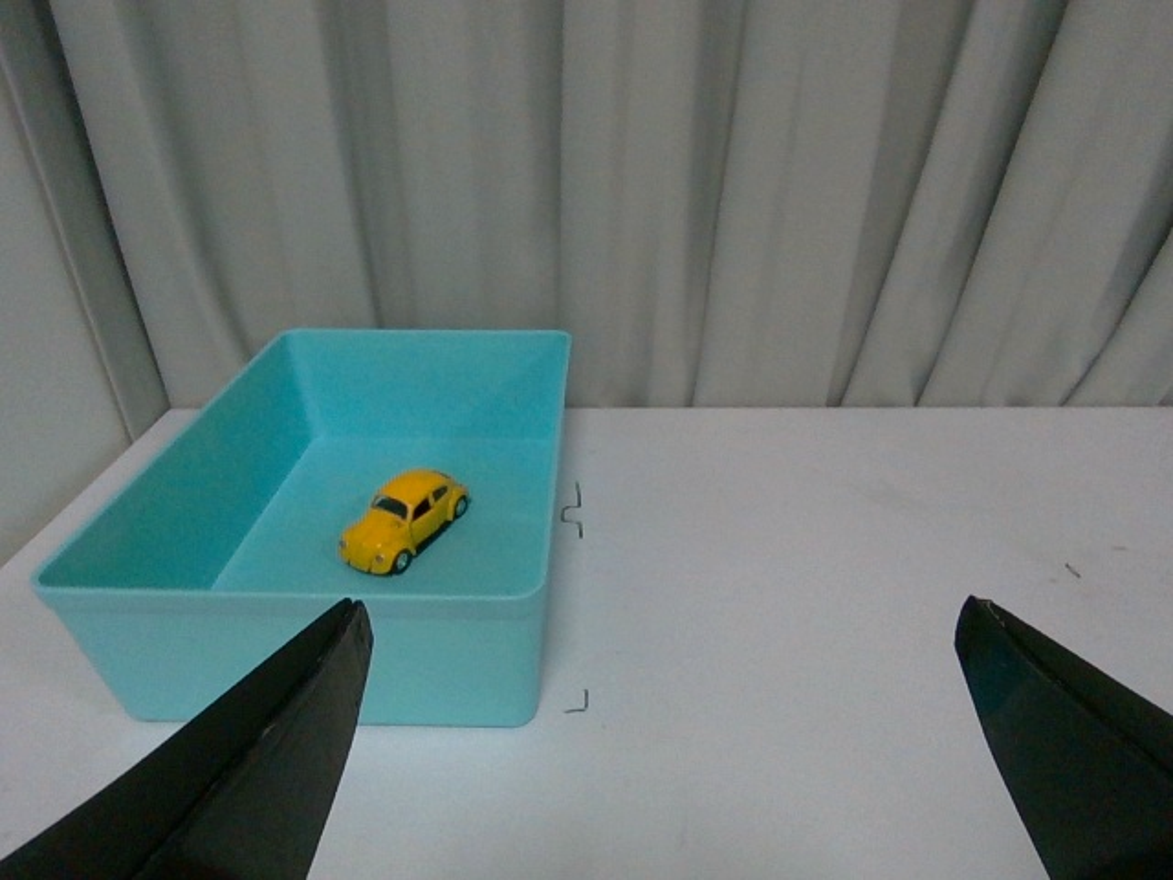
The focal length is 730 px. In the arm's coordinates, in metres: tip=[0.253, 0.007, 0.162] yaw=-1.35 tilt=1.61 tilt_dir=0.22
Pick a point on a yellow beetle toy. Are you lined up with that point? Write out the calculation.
Yellow beetle toy: pixel (405, 523)
Going straight down, the gripper lands: below the picture
Gap right in the picture ≈ -0.119 m
Gap up in the picture ≈ 0.315 m
Picture right, in the arm's axes = (cos(yaw), sin(yaw)) = (cos(-1.35), sin(-1.35)) = (0.219, -0.976)
Picture up, in the arm's axes = (-sin(yaw), cos(yaw)) = (0.976, 0.219)
Move = gap right × picture right + gap up × picture up = -0.119 × (0.219, -0.976) + 0.315 × (0.976, 0.219) = (0.281, 0.185) m
New position = tip + move = (0.253, 0.007) + (0.281, 0.185) = (0.534, 0.192) m
Length of the move = √(0.281² + 0.185²) = 0.336 m
Lined up (within 0.02 m)? 0.336 ≥ 0.02, so no
